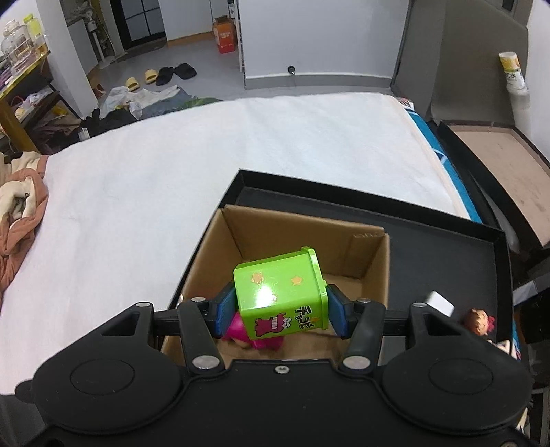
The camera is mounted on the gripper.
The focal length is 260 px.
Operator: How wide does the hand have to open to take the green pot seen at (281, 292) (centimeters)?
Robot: 4.4 centimeters, roughly.
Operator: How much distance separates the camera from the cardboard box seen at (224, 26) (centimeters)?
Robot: It's about 147.8 centimeters away.
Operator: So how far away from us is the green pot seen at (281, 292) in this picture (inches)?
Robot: About 4.8 inches from the camera.
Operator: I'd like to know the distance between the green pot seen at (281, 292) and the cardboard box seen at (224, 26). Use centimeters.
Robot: I get 210.5 centimeters.
